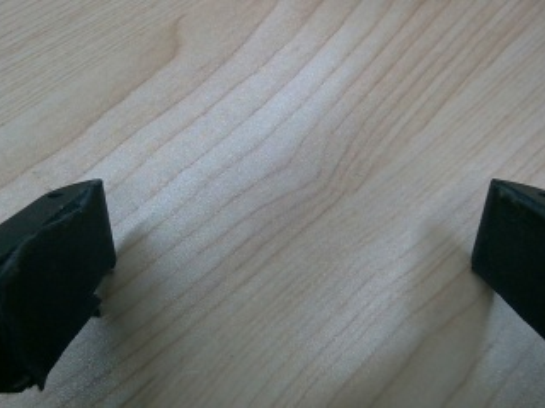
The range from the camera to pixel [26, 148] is 10.6cm.
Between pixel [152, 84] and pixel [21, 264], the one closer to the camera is pixel [21, 264].
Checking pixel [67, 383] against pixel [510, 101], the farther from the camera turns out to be pixel [510, 101].
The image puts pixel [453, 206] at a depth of 10.2cm.
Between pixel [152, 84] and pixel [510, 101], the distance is 11.2cm.
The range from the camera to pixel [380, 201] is 10.2cm.
